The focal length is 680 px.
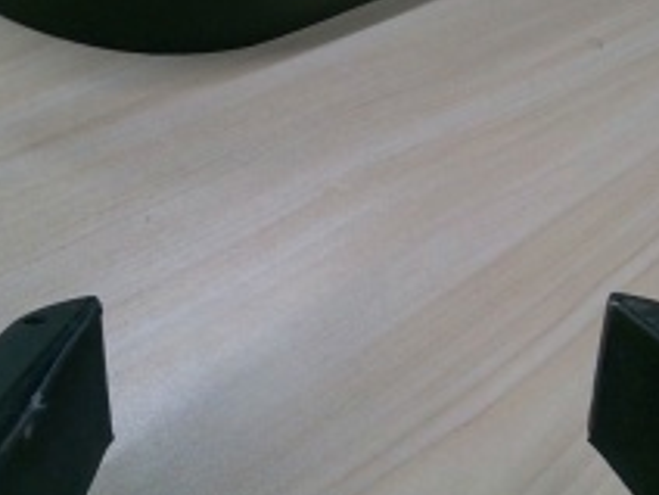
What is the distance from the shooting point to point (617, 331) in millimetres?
92

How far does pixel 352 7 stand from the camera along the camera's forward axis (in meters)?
0.215

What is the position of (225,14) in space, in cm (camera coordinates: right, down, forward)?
(-2.7, -6.0, 17.7)

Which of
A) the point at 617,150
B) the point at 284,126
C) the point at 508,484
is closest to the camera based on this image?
the point at 508,484

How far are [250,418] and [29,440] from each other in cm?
7.2

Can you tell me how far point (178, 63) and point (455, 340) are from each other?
0.102 metres

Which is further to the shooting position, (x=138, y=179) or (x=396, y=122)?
(x=396, y=122)

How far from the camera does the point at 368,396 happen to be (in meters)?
0.148

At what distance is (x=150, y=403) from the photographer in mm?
134

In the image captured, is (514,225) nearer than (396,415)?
No

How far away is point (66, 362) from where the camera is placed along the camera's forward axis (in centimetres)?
7.9

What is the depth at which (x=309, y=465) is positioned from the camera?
136 millimetres

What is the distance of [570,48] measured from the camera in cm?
23.7

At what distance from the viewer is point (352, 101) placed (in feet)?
0.637

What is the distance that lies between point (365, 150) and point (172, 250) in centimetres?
6.2

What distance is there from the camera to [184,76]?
18.0cm

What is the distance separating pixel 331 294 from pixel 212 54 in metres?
0.077

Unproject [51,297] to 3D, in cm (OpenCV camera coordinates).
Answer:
(-5.9, 1.0, 13.9)

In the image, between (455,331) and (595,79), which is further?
(595,79)

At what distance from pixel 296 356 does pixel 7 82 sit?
3.83 inches

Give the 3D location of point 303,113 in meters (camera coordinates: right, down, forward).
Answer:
(-0.007, -0.036, 0.186)

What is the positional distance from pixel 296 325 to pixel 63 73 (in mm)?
87

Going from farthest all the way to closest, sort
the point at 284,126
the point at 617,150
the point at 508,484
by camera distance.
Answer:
the point at 617,150, the point at 284,126, the point at 508,484
